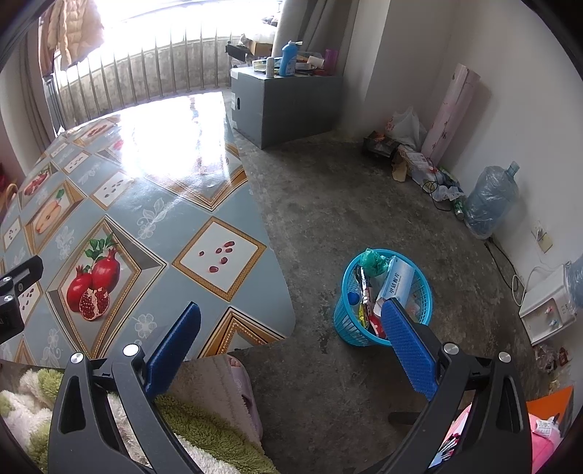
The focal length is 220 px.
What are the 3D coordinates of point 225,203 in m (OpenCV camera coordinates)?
(-0.071, -0.042, 0.243)

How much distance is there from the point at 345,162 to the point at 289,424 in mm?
1191

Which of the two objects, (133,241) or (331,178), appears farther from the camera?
(331,178)

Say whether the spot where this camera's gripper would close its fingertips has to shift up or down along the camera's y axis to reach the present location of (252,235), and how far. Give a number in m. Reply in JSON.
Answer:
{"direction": "up", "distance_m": 0.042}

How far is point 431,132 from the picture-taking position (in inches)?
43.47

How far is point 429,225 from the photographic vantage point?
3.113ft

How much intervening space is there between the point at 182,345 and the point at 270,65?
3.632ft

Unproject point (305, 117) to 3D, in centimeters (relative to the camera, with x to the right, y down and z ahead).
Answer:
(9.2, -70.0, 114.2)

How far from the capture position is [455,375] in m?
0.047

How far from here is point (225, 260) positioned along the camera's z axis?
200 millimetres

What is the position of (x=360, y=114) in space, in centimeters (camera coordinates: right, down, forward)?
(43.3, -76.3, 116.0)

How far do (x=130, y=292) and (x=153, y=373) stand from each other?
0.146 meters

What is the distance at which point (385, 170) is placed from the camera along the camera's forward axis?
1160 mm

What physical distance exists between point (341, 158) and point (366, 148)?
0.169 meters

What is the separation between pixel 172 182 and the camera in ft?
0.842

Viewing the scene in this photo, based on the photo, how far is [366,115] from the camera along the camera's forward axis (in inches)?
46.04

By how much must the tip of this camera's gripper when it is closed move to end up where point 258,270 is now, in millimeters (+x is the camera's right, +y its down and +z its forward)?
(-28, -10, 70)

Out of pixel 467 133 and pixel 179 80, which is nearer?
pixel 467 133

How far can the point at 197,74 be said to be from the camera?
1.666m

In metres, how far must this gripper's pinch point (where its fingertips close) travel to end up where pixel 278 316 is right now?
0.056

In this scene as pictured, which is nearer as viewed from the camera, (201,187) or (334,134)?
(201,187)

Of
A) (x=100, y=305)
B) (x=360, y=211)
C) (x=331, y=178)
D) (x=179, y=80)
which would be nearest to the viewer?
(x=100, y=305)

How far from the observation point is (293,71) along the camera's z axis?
0.877 m

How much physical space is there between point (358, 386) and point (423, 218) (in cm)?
83.4

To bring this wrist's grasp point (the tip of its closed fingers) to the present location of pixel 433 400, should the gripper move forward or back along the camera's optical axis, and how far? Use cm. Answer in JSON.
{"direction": "back", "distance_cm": 8.8}

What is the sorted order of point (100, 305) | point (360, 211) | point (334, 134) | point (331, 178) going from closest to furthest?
point (100, 305) → point (360, 211) → point (331, 178) → point (334, 134)

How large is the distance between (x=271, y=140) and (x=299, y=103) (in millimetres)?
256
